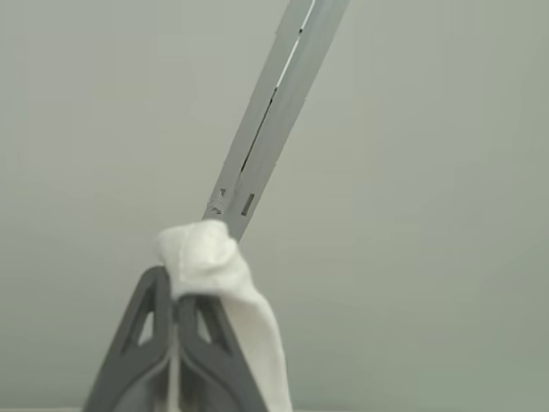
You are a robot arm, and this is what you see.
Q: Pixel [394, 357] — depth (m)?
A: Roughly 1.043m.
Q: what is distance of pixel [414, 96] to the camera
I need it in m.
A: Its depth is about 0.779m.
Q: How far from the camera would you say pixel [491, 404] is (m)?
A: Its depth is about 1.312m.
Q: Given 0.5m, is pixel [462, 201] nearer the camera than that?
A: no
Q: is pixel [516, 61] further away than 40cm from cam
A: yes
